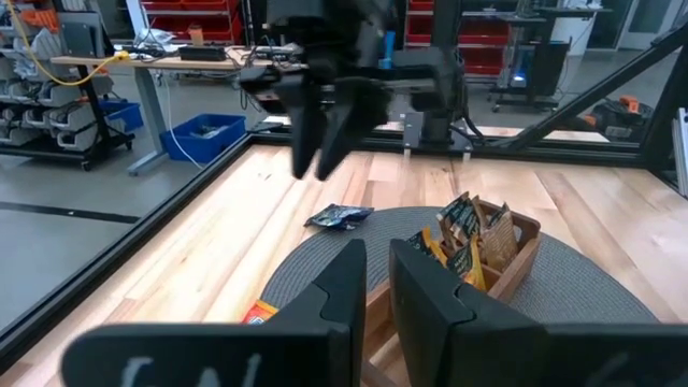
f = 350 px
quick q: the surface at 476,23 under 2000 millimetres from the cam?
no
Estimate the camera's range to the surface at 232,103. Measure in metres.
3.363 metres
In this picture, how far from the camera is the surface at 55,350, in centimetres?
29.6 centimetres
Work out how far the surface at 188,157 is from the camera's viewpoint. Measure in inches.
101.0 inches
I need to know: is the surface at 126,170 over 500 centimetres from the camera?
no
